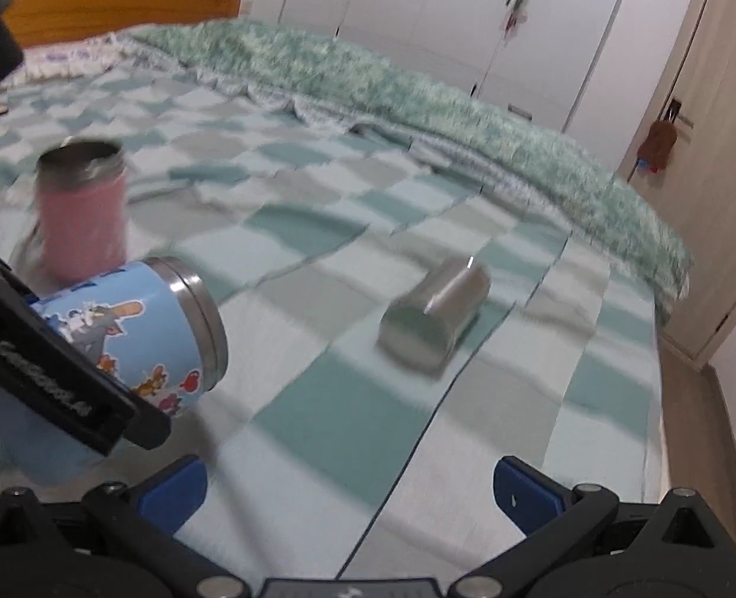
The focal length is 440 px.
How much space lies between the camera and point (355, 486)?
0.858 feet

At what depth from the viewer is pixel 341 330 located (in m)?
0.39

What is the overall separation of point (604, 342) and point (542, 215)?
411 mm

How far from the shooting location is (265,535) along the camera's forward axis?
0.680 ft

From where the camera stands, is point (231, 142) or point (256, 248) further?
point (231, 142)

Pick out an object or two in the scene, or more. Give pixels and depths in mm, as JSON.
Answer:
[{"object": "bed cover", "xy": [327, 402], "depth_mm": 314}, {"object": "blue cup", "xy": [138, 337], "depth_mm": 174}, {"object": "steel tumbler", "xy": [437, 313], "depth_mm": 365}, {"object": "white wardrobe", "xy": [469, 5], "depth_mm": 1776}, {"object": "pink cup", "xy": [84, 212], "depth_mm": 296}]

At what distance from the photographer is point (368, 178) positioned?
29.43 inches

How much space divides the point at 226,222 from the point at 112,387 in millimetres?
386

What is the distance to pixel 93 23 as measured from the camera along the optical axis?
1.26 meters

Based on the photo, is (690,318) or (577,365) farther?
(690,318)

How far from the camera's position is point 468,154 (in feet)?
2.95

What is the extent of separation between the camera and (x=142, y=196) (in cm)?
47.6

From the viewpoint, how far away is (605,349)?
1.593ft

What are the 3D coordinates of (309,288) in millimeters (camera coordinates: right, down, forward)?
(-56, -10, 427)

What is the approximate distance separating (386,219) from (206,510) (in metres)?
0.49

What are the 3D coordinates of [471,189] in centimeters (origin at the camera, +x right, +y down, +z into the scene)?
(21.1, -22.8, 87.0)

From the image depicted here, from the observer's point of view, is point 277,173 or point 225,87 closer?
point 277,173

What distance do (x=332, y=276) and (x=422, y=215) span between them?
0.917 feet
